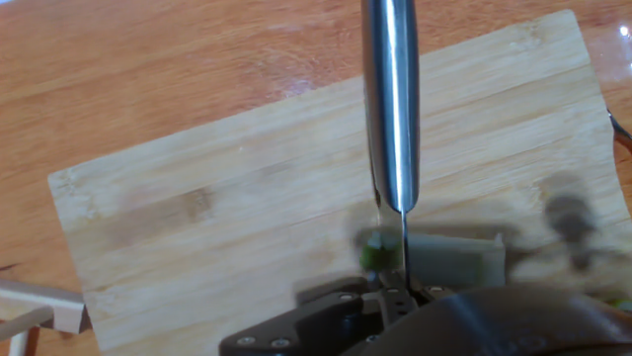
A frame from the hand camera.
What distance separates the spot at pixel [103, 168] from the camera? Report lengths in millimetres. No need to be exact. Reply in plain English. From where the picture was taken, the spot at pixel [103, 168] is about 269 millimeters away.
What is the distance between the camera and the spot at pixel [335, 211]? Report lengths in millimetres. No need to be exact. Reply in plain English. The depth at the spot at pixel [335, 211] is 269 millimeters.
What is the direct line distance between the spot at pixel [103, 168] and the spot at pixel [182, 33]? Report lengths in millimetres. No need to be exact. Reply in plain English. As the crow flies, the spot at pixel [103, 168] to the spot at pixel [182, 33] is 99 millimeters.
